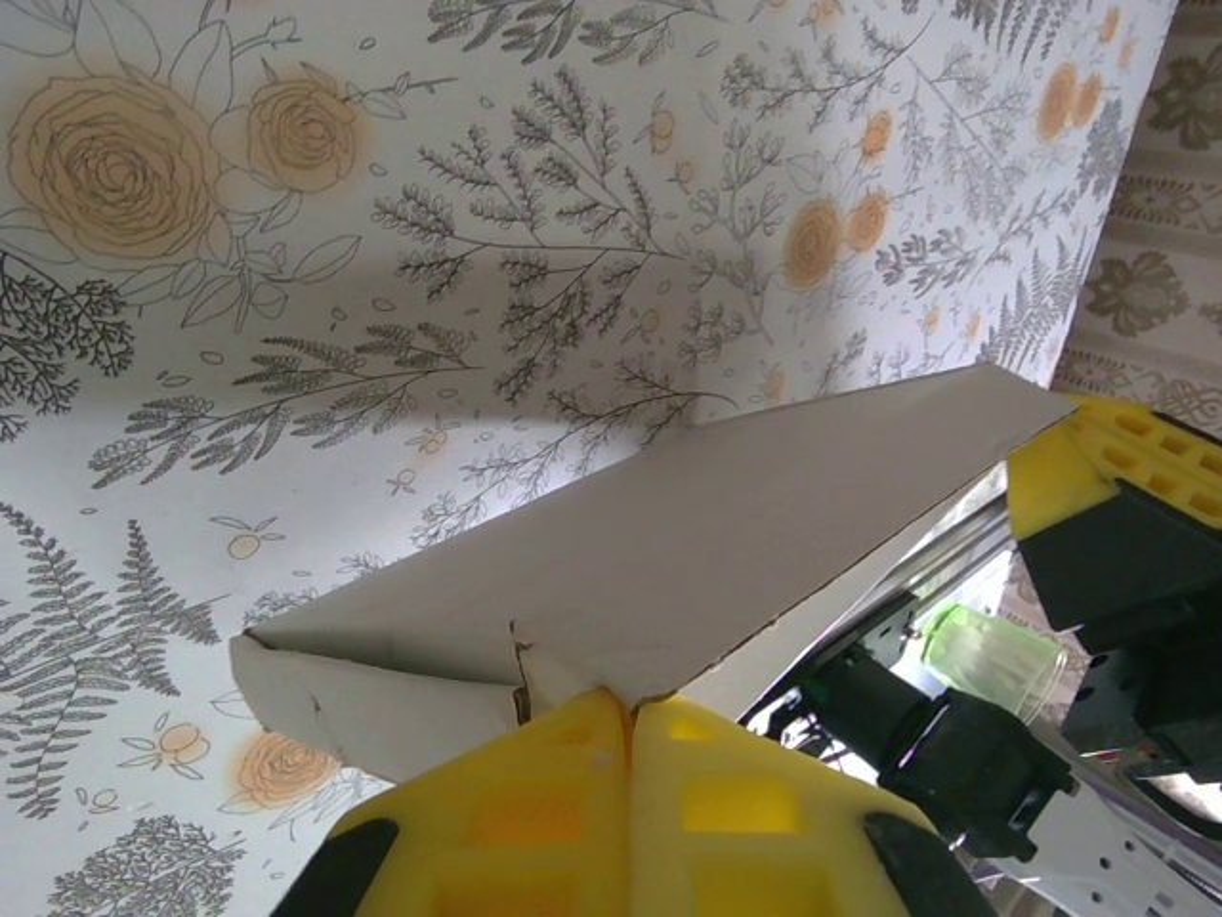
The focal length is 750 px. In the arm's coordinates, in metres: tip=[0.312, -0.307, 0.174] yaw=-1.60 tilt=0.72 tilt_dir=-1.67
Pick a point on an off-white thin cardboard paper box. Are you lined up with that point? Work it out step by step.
Off-white thin cardboard paper box: at (690, 568)
Going straight down, the gripper lands at: (242, 383)
Error right in the image ≈ 0.040 m
Error up in the image ≈ -0.010 m
Image right, in the arm's axes = (cos(yaw), sin(yaw)) = (cos(-1.60), sin(-1.60)) = (-0.029, -1.000)
Image up, in the arm's axes = (-sin(yaw), cos(yaw)) = (1.000, -0.029)
Move = error right * image right + error up * image up = 0.040 * (-0.029, -1.000) + (-0.010) * (1.000, -0.029) = (-0.011, -0.040) m
Target = tip + move = (0.312, -0.307) + (-0.011, -0.040) = (0.301, -0.347) m
Distance to move = sqrt((-0.011)^2 + (-0.040)^2) = 0.041 m
Lined up (within 0.02 m)? 0.041 >= 0.02, so no
